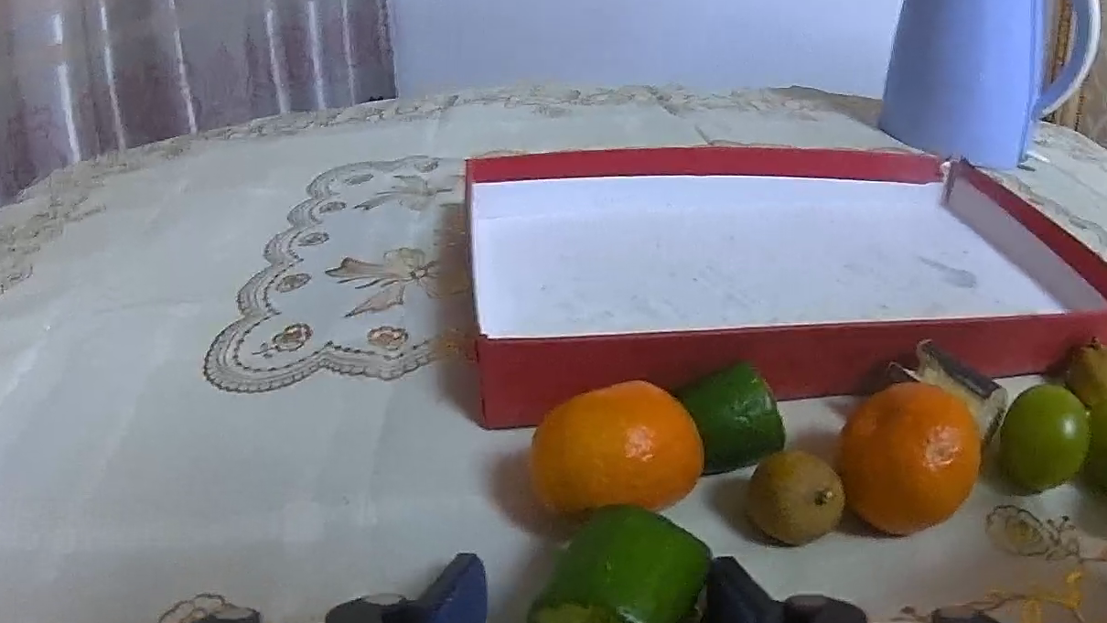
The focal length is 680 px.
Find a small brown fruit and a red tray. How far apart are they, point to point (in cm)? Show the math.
Small brown fruit: pixel (795, 498), depth: about 17.3 cm
Red tray: pixel (802, 365), depth: about 22.3 cm
Gap across the image: about 4.1 cm
Depth gap = 22.3 - 17.3 = 5.0 cm
Total distance = sqrt(gap across the image^2 + depth gap^2) = sqrt(4.1^2 + 5.0^2) = 6.5 cm
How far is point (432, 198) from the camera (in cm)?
39.0
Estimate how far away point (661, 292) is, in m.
0.293
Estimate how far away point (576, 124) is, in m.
0.528
